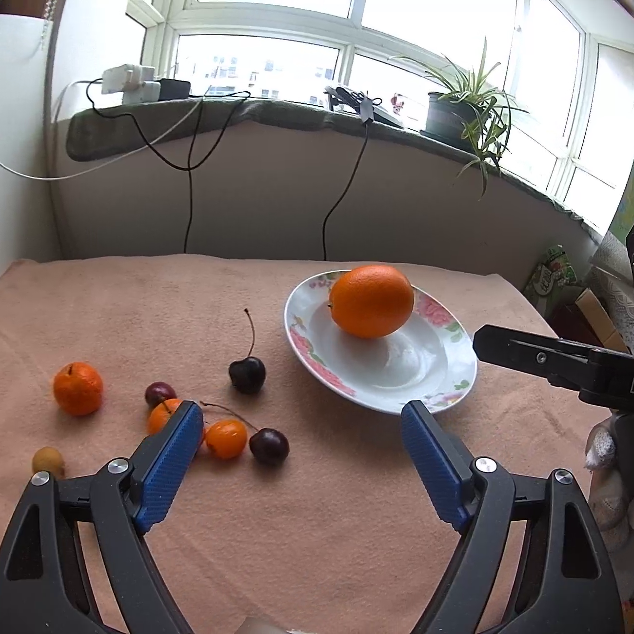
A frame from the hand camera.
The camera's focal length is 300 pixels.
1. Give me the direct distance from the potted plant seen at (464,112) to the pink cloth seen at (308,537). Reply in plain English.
About 656 mm apart.
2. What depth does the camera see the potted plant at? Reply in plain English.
It's roughly 399 mm from the lens.
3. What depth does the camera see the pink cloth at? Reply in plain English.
Close to 142 mm.
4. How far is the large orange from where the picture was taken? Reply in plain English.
Somewhere near 249 mm.
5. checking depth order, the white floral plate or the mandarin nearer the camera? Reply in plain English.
Closer: the mandarin
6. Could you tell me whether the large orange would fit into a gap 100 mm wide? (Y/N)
Y
